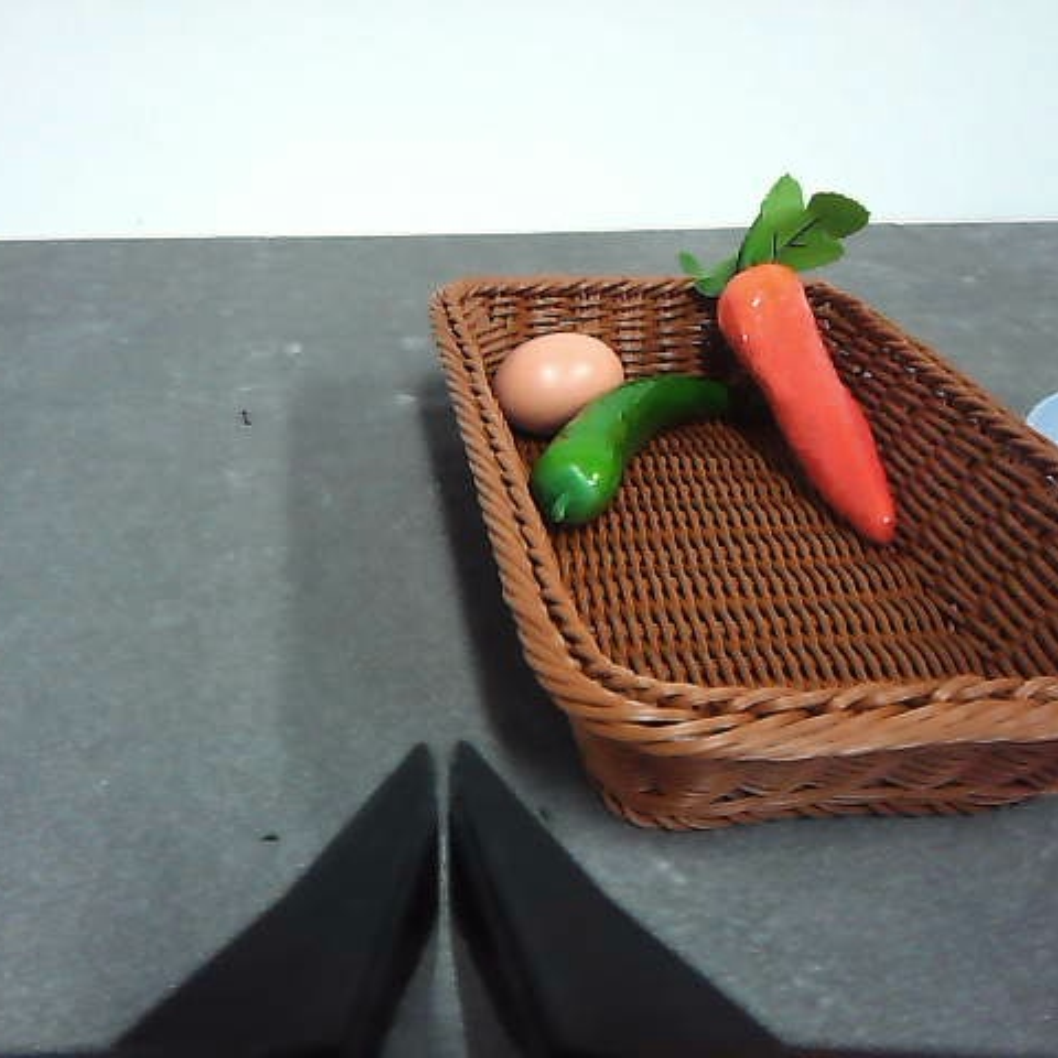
Suppose the carrot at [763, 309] got nudged directly away from the green pepper at [576, 474]. Would it move to the left or right in the image?

Right

To decrease the gap between the carrot and the green pepper at [576, 474] by moving only the carrot, do I sweep it left or right in the image?

Left

Suppose I mirror this picture across its horizontal axis. Would the wicker basket at [748, 662] then appear on the right or left?

Right

